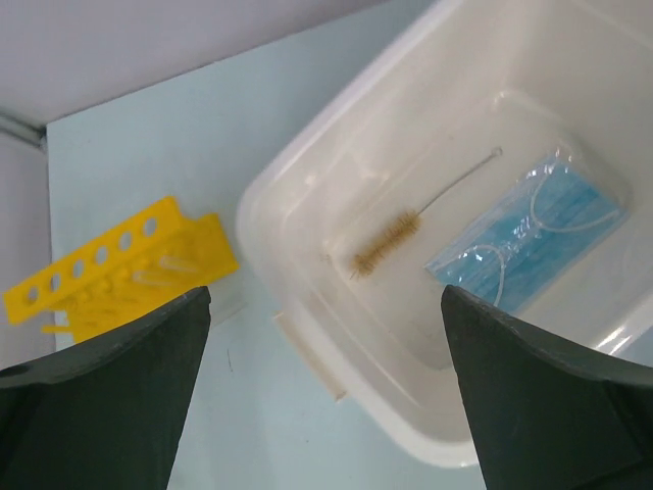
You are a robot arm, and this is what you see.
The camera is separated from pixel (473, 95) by 0.41 m.
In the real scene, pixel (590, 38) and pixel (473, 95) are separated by 0.11 m, point to point.
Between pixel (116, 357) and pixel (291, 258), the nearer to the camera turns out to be pixel (116, 357).
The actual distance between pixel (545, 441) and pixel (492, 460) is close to 0.03 m.
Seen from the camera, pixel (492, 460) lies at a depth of 0.10 m.
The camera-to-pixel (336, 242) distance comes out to 0.44 m.
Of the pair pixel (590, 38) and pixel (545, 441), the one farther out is pixel (590, 38).
